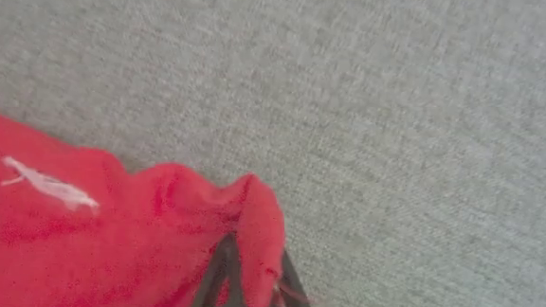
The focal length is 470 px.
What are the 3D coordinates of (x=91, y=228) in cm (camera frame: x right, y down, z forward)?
(-4.4, 1.8, 10.8)

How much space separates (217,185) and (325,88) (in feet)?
0.130

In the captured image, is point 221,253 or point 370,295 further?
point 370,295

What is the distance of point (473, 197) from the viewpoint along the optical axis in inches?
5.13

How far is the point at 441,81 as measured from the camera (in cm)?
13.7

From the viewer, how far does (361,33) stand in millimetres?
137

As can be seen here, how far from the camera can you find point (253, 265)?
9.0cm

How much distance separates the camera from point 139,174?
4.39 inches

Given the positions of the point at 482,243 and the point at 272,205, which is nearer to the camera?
the point at 272,205

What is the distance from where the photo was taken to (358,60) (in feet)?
0.442

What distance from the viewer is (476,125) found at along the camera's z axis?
5.32 inches

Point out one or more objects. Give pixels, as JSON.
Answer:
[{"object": "short white thread", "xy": [46, 187]}]

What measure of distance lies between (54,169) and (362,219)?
79mm

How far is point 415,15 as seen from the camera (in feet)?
0.460

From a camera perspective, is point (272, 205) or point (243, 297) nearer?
point (243, 297)

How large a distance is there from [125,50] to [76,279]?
6.2 centimetres

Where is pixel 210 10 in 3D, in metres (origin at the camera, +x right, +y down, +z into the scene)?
(-0.017, -0.039, 0.133)

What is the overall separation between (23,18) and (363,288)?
4.58 inches
